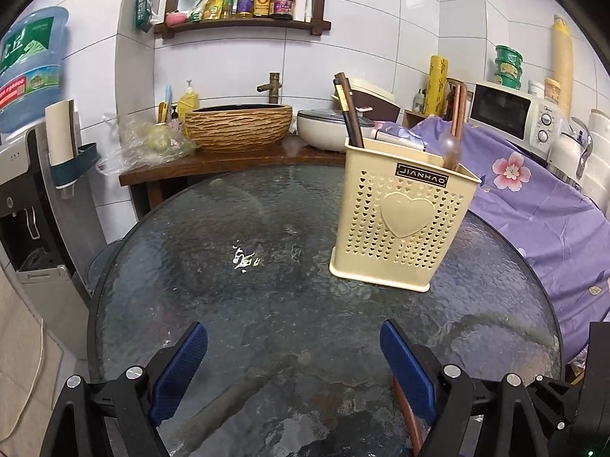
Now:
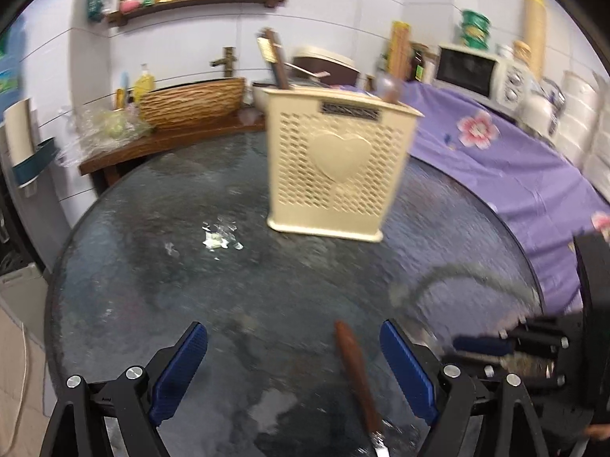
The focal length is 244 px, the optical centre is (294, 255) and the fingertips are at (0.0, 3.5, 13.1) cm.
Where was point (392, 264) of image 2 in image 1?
[437, 313]
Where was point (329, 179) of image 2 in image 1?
[393, 235]
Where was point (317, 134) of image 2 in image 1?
[389, 193]
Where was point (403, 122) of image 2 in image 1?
[465, 188]
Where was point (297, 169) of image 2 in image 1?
[367, 224]
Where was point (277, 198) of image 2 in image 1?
[344, 248]
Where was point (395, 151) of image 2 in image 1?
[454, 214]
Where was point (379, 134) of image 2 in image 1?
[443, 198]
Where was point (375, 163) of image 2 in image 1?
[435, 223]
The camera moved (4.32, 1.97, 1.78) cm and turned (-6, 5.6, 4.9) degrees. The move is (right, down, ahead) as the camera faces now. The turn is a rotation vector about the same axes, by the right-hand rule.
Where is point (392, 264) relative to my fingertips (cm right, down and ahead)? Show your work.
Match in image 1: (437, 313)
Lens distortion: too large to triangulate
Depth: about 25.1 cm
Right of the camera: about 10.7 cm
Down from the camera: about 1.0 cm
Offset = (right, down, depth) - fingertips = (10.7, 1.0, 25.1) - (0.0, 3.5, 13.1) = (10.7, -2.5, 12.0) cm
Would closing now pinch that exact spot? no
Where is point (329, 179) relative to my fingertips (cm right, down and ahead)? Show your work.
Match in image 1: (393, 235)
Lens distortion: too large to triangulate
Depth: about 22.8 cm
Right of the camera: about 3.4 cm
Down from the camera: about -7.4 cm
Offset = (right, down, depth) - fingertips = (3.4, -7.4, 22.8) - (0.0, 3.5, 13.1) = (3.4, -10.9, 9.7) cm
Would closing now pinch that exact spot? no
